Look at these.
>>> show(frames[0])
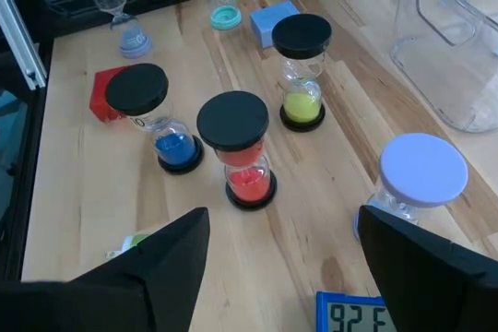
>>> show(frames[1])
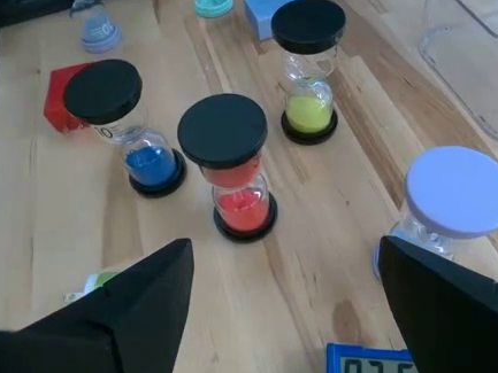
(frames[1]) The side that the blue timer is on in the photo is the right.
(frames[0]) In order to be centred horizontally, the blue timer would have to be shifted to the left.
